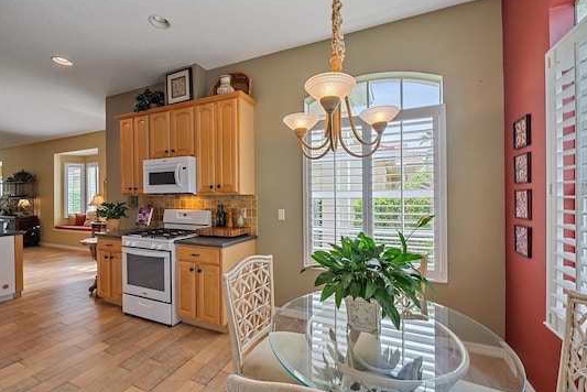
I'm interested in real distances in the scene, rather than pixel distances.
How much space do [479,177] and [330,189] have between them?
1244 millimetres

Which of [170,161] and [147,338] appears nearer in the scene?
[147,338]

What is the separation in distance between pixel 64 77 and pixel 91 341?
3239 mm

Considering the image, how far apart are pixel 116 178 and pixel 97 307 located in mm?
1795

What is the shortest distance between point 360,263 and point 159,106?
3.46m

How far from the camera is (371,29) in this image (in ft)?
8.56

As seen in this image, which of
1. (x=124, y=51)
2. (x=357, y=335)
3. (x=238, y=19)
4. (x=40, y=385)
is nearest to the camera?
(x=357, y=335)

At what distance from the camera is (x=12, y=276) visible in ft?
11.6

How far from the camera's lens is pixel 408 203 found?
237 centimetres

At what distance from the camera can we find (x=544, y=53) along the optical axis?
63.9 inches

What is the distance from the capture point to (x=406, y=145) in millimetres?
2384

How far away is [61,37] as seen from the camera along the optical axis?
273cm

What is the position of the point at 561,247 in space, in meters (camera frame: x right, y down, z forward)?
(1.45, 0.28, 1.45)

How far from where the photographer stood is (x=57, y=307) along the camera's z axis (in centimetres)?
327

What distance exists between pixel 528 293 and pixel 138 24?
377cm

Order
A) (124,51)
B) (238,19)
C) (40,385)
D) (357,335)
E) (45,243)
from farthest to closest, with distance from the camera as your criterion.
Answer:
(45,243), (124,51), (238,19), (40,385), (357,335)

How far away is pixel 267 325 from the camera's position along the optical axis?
1796 mm

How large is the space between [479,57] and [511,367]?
2.22 m

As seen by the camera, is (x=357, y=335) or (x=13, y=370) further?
(x=13, y=370)

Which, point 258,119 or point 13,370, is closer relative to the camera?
point 13,370

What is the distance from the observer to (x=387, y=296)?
1054 mm

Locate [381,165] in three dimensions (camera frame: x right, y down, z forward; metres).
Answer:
(0.80, -0.27, 2.49)

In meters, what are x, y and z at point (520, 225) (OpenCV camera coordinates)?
(1.58, 0.21, 1.87)
